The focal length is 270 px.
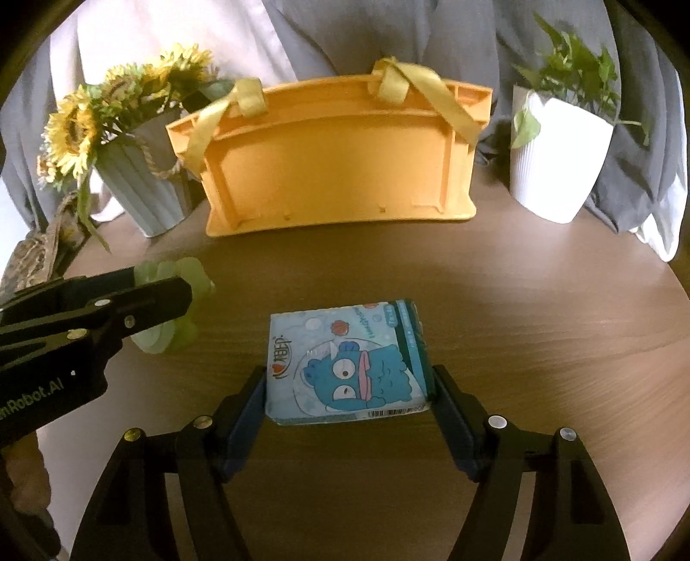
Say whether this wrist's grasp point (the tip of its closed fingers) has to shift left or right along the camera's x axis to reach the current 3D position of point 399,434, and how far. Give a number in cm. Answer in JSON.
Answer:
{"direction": "right", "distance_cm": 2.6}

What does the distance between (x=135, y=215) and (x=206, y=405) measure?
300 mm

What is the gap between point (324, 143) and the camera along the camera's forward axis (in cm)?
19.4

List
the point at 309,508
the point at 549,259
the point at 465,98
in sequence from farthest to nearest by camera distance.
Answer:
the point at 549,259
the point at 465,98
the point at 309,508

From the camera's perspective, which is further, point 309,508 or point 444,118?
point 444,118

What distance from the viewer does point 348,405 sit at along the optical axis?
0.304 feet

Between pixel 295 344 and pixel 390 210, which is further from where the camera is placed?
pixel 390 210

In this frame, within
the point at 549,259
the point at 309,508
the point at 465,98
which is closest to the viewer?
the point at 309,508

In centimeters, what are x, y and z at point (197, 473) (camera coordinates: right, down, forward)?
(-3.9, 4.5, 4.8)

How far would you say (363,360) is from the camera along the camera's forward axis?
0.329 feet

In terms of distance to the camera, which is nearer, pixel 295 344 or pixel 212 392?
pixel 295 344

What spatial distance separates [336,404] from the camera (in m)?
0.09

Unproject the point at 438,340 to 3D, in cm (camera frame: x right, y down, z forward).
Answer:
(5.8, 2.9, 16.6)

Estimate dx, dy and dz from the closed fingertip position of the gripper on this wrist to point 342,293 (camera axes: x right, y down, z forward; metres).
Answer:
(-0.006, -0.039, 0.070)

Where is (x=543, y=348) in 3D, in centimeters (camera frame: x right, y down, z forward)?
(13.9, 3.7, 15.1)

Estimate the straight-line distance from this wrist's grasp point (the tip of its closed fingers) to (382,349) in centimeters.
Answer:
3.4

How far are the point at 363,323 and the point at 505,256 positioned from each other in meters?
0.18

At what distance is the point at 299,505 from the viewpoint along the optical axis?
105 millimetres

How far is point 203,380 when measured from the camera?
0.16 meters

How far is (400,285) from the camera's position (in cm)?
20.0

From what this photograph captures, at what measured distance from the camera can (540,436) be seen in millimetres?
63

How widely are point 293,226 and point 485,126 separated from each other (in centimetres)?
20.9

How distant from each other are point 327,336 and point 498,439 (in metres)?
0.08

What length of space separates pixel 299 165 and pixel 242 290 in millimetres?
119

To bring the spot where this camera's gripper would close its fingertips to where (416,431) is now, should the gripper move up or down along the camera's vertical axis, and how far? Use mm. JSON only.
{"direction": "down", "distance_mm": 38}

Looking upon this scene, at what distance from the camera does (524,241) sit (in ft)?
0.75

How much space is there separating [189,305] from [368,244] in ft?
0.54
